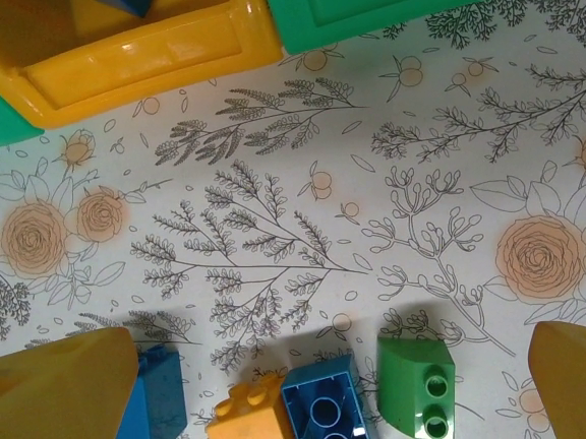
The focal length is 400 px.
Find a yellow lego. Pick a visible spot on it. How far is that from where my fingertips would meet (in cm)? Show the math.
Where the fingertips would meet: pixel (333, 345), depth ≈ 9.3 cm
Yellow lego: pixel (254, 414), depth ≈ 16.4 cm
Forward = object depth - fingertip depth = 16.4 - 9.3 = 7.1 cm
Right of the fingertips ≈ -3.2 cm
Down from the fingertips ≈ 5.6 cm
Total distance = √(forward² + right² + down²) = √(7.1² + (-3.2)² + 5.6²) = 9.6 cm
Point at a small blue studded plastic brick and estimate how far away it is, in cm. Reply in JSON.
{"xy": [327, 405], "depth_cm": 17.6}
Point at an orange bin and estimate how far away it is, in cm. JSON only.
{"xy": [79, 58], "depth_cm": 16.4}
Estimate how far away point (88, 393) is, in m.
0.077
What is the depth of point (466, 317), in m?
0.185
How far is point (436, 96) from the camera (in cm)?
19.0
